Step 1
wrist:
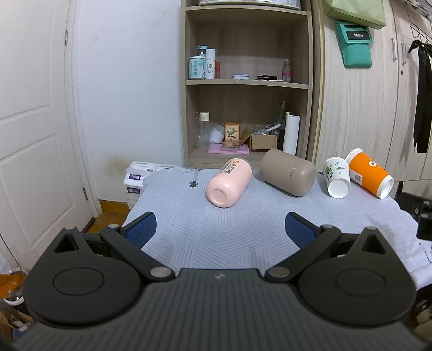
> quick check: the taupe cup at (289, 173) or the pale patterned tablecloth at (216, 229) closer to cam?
The pale patterned tablecloth
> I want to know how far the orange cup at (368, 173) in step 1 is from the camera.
About 38.3 centimetres
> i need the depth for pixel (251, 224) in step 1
About 31.3 centimetres
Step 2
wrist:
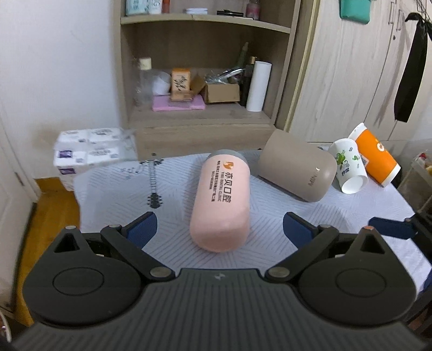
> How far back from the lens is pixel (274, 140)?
About 26.1 centimetres
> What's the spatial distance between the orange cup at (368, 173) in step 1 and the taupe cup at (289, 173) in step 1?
About 22.5 centimetres
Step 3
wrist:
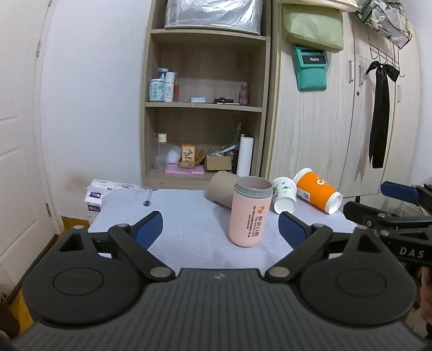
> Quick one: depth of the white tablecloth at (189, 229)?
About 36.3 centimetres
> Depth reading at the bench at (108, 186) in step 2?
About 25.5 centimetres
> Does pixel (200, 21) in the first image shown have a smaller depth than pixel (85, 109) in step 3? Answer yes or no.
Yes
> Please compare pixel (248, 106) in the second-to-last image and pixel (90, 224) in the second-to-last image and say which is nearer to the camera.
Pixel (90, 224) in the second-to-last image
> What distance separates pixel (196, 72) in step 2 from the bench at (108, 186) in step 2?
About 64.3 centimetres
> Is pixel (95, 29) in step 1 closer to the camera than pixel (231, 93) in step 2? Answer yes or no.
No
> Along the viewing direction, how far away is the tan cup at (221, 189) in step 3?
About 43.6 centimetres
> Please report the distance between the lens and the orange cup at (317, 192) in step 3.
About 46.7 centimetres
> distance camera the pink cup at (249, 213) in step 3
About 29.7 centimetres
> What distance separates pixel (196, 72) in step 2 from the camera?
About 74.9 centimetres
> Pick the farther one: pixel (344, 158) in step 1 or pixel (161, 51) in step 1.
Pixel (161, 51) in step 1
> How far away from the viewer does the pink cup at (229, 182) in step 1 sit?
About 33.9 centimetres
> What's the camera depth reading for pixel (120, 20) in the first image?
About 87.2 centimetres
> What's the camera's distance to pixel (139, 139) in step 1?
About 117.0 centimetres
